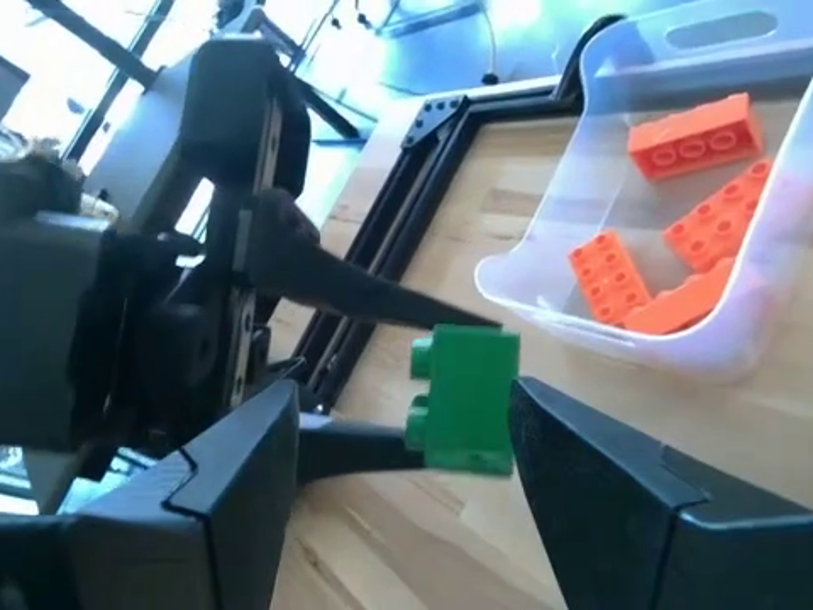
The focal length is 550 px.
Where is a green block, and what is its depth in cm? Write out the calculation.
Position in the image: (466, 356)
Edges: (457, 469), (466, 327)
Apparent size = √((466 - 457)² + (469 - 327)²) = 142 px
Physical size ≈ 3.8 cm
Depth = focal length · physical size / apparent size = 550 · 3.8 / 142 = 14.7 cm
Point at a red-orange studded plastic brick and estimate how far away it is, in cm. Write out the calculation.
Position in the image: (707, 136)
Edges: (687, 111), (702, 169)
Apparent size = √((702 - 687)² + (169 - 111)²) = 60 px
Physical size ≈ 3.7 cm
Depth = focal length · physical size / apparent size = 550 · 3.7 / 60 = 33.9 cm
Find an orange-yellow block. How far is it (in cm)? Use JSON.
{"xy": [680, 305], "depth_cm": 29.0}
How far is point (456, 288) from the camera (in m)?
0.47
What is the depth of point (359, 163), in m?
0.67
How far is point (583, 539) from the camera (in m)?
0.08
